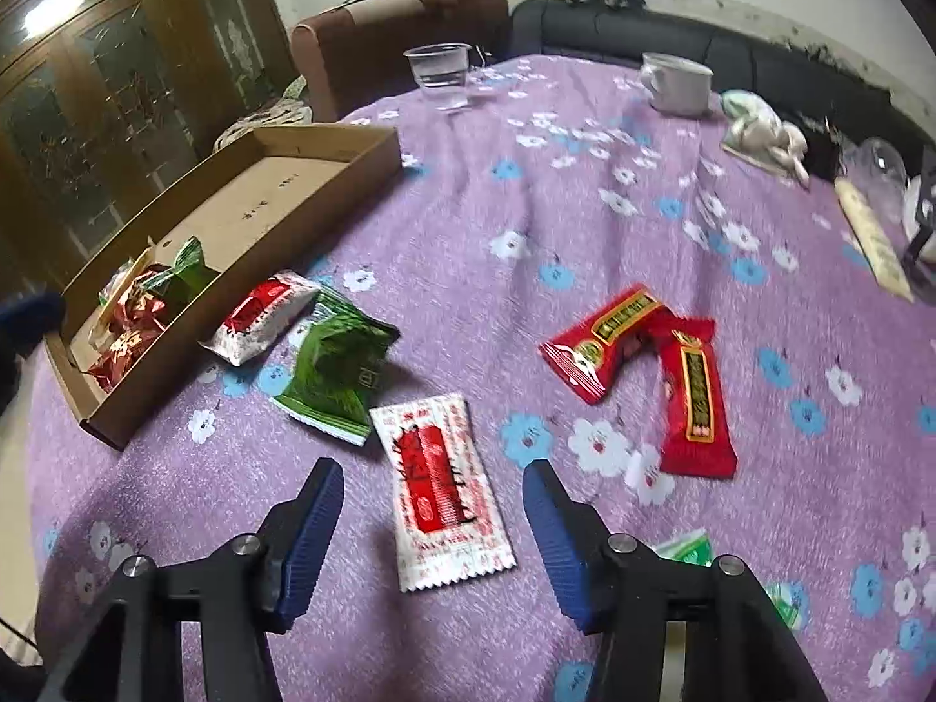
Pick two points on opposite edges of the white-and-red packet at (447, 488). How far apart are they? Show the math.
Real size ≈ 3.6 cm
Edge pixels: (393, 499), (488, 481)
Size in the image = sqrt((488 - 393)^2 + (499 - 481)^2) = 97 px
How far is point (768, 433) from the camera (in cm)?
12.3
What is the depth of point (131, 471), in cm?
16.0
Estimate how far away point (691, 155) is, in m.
0.254
